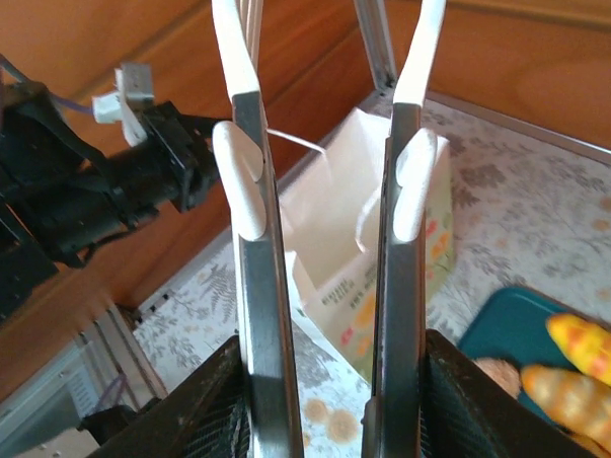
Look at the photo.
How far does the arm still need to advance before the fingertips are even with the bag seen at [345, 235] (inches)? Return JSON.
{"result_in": 14.4}
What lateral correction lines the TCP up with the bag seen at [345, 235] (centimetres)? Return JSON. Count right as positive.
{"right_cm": 2.1}
